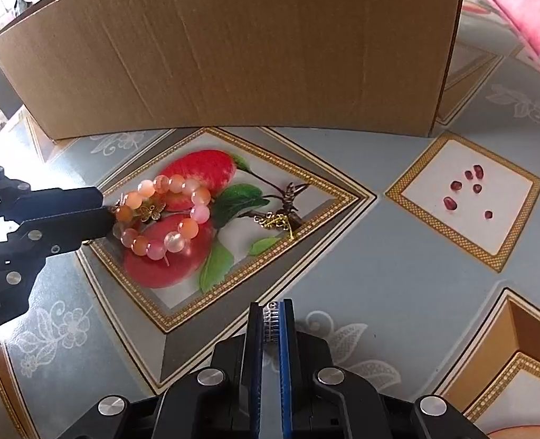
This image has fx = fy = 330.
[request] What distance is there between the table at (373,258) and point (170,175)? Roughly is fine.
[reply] Somewhere around 119 millimetres.
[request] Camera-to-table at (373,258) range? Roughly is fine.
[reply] Roughly 132 millimetres.
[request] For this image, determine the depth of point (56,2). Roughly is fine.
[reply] Estimated at 117 millimetres.
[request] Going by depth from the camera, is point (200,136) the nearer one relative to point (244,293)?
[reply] nope
